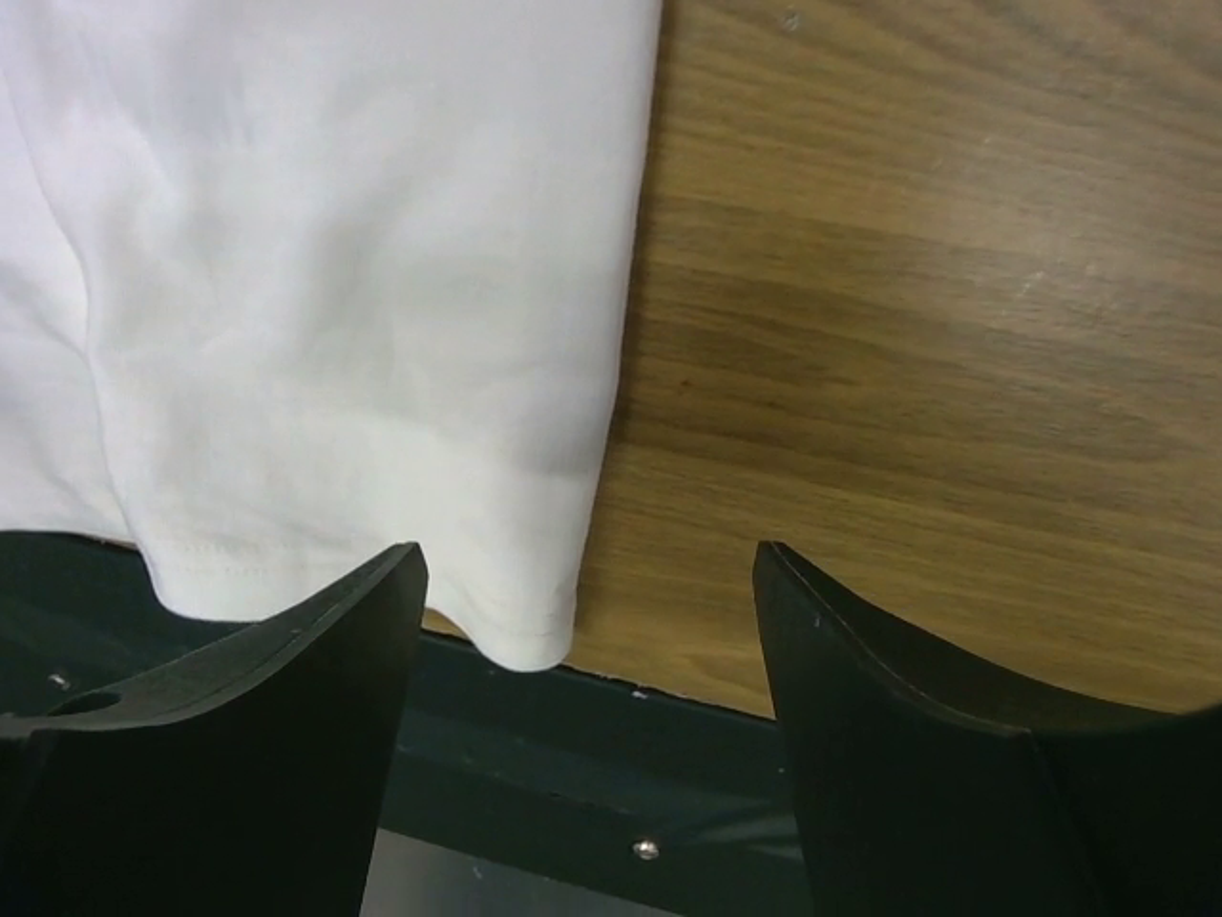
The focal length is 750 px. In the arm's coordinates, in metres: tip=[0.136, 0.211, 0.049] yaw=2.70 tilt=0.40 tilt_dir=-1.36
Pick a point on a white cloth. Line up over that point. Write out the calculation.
White cloth: pixel (316, 237)
Going straight down, the gripper lands at: (629, 461)
Offset right in the image ≈ -0.068 m
Offset up in the image ≈ 0.052 m
Image right, in the arm's axes = (cos(yaw), sin(yaw)) = (cos(2.70), sin(2.70)) = (-0.904, 0.427)
Image up, in the arm's axes = (-sin(yaw), cos(yaw)) = (-0.427, -0.904)
Move = offset right · image right + offset up · image up = -0.068 · (-0.904, 0.427) + 0.052 · (-0.427, -0.904) = (0.039, -0.076) m
Goal = tip + move = (0.136, 0.211) + (0.039, -0.076) = (0.175, 0.135) m
Length of the move = √(0.039² + (-0.076)²) = 0.085 m
Lined up to begin with (within 0.02 m)? 0.085 ≥ 0.02, so no
